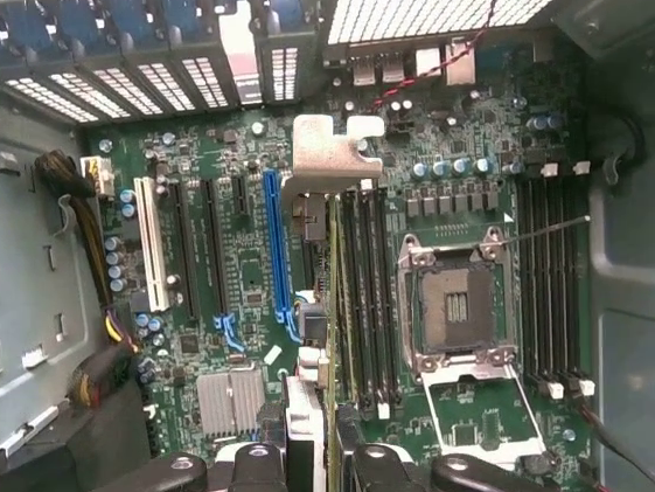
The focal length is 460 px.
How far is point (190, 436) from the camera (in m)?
0.32
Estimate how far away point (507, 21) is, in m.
0.25
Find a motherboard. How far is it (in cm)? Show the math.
Location: (448, 278)
Endpoints: (111, 288), (586, 266)
Apparent size = √((586 − 111)² + (288 − 266)²) = 476 px
True size ≈ 31.7 cm
Distance from the camera = focal length × true size / apparent size = 460 × 31.7 / 476 = 30.6 cm
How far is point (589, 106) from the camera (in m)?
0.29
